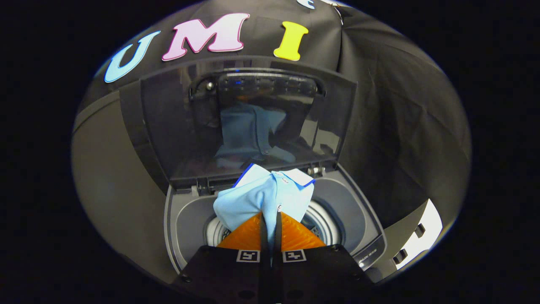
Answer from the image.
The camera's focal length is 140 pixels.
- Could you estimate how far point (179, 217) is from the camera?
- 16.2 cm.
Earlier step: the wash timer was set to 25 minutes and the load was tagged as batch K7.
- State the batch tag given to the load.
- K7
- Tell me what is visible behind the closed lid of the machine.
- The lid is actually open, and behind it is a dark backdrop with colourful letters.
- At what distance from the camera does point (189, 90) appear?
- 13.8 cm.
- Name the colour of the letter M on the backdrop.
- Pink
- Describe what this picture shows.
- A gripper with orange fingers holds a piece of fabric over an open top-loading washing machine, with colourful letters on a dark backdrop behind it.
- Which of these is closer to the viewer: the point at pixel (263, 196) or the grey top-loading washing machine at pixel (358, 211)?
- The point at pixel (263, 196).
